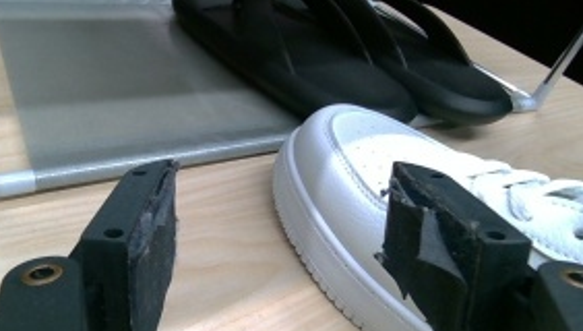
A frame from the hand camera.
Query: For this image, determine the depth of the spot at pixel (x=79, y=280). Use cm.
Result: 6.3 cm.
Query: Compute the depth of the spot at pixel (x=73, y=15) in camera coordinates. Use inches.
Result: 14.6 in.
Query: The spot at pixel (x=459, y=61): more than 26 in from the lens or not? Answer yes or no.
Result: No.
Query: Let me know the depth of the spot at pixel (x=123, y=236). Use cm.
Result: 6.9 cm.
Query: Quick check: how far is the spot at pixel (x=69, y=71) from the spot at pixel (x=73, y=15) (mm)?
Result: 100 mm.
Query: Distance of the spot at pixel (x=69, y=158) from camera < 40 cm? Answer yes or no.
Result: Yes.
